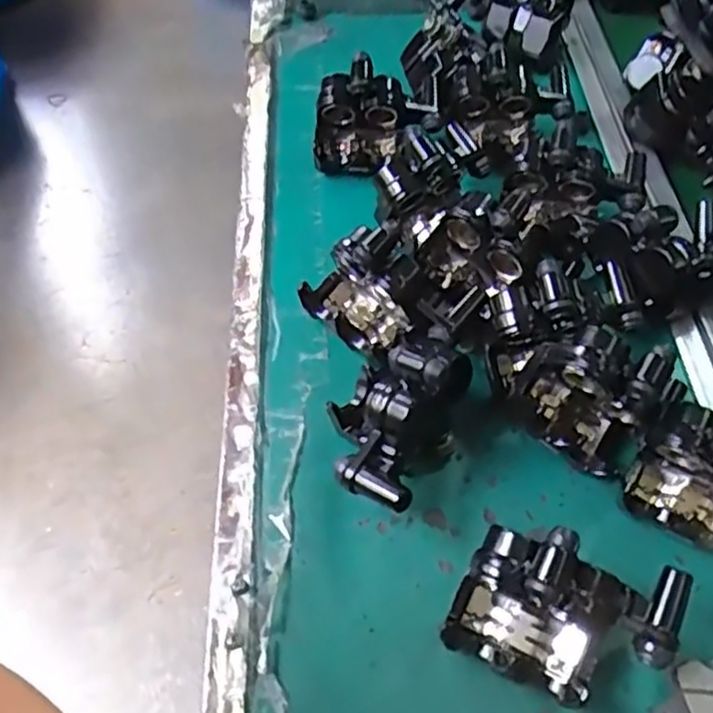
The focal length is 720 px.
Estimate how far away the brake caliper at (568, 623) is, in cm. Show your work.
Endpoints: (461, 581), (674, 660)
True size ≈ 10.1 cm
Apparent size = √((674 − 461)² + (660 − 581)²) = 227 px
Depth = focal length × true size ÷ apparent size = 720 × 10.1 ÷ 227 = 32.0 cm
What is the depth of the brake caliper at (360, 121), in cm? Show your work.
Endpoints: (363, 51), (363, 176)
True size ≈ 9.2 cm
Apparent size = 176 − 51 = 125 px
Depth = focal length × true size ÷ apparent size = 720 × 9.2 ÷ 125 = 53.0 cm
